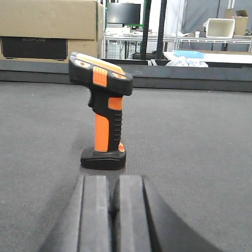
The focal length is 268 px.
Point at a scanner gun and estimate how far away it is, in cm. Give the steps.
Pixel: (104, 114)
Edge pixels: (100, 59), (100, 169)
Size in pixels = 169 − 59 = 110 px
True size ≈ 17.7 cm
Distance from the camera = focal length × true size ÷ size in pixels = 268 × 17.7 ÷ 110 = 43.1 cm
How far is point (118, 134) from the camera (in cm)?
43.4
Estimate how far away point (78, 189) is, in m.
0.100
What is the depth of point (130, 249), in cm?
7.2
